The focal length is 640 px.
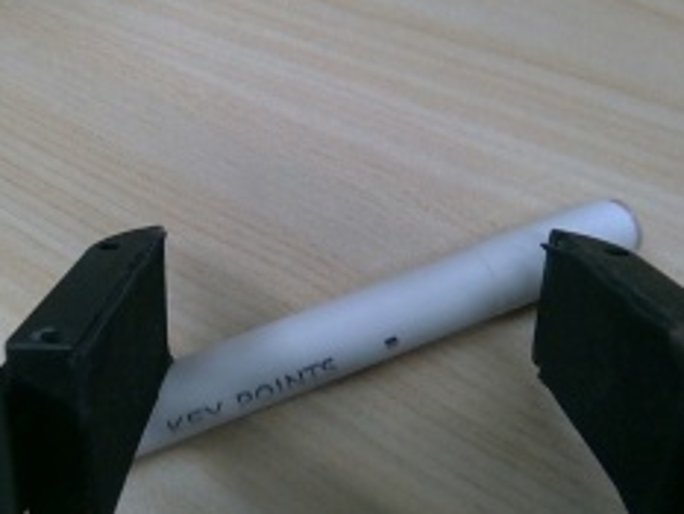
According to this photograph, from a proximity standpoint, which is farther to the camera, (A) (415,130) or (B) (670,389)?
(A) (415,130)

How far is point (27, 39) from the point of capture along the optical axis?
0.466 ft

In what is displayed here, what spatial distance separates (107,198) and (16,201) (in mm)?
19

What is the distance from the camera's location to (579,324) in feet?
0.275

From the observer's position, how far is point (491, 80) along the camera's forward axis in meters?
0.138

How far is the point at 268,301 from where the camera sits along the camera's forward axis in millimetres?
119

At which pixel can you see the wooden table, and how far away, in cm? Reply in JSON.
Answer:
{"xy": [403, 48], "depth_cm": 14.2}

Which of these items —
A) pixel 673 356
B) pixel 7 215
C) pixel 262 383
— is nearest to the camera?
pixel 673 356

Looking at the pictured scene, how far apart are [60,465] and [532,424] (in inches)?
3.06

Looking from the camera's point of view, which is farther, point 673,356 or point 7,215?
point 7,215

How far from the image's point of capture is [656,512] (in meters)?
0.070

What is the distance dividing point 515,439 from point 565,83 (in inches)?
2.96

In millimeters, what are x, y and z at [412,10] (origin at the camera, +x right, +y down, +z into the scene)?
(16, -57, 146)

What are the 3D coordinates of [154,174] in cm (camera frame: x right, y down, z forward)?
(-3.9, -1.7, 12.9)

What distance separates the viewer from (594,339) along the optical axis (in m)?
0.081

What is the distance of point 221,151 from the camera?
5.16 inches

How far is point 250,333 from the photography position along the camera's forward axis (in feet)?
0.344

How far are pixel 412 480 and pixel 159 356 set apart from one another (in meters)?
0.046
